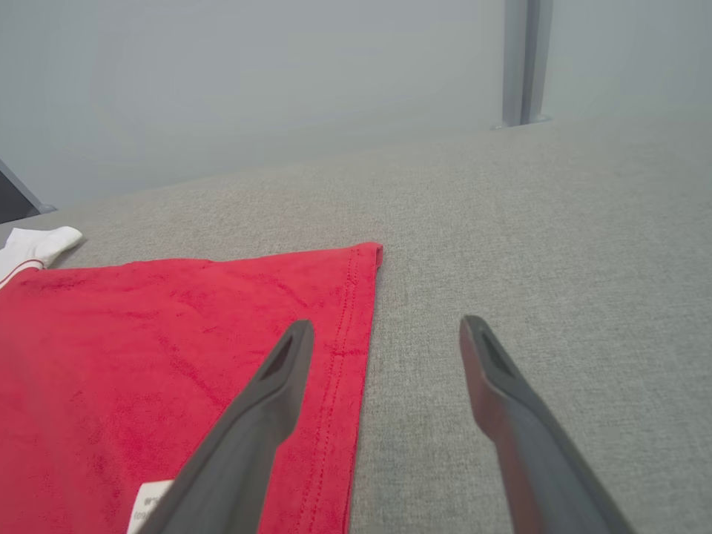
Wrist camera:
Is the surface at (424, 52) set back farther from the camera than the surface at (135, 292)? True or false?

true

nearer the camera? the surface at (340, 500) or the surface at (538, 108)

That's the surface at (340, 500).

what is distance between the surface at (340, 500) and the surface at (198, 165)

Around 72.7 cm.

Is it the case that the surface at (600, 354) lies farther from the camera than the surface at (198, 165)? True or false?

false

Depth reading at the surface at (323, 30)?

About 56.5 cm from the camera.

How far are the surface at (600, 354) and the surface at (424, 52) from each other?

It comes to 55.1 cm.

Tell me the distance between the surface at (323, 30) and the surface at (538, 108).

About 36.0 cm apart.

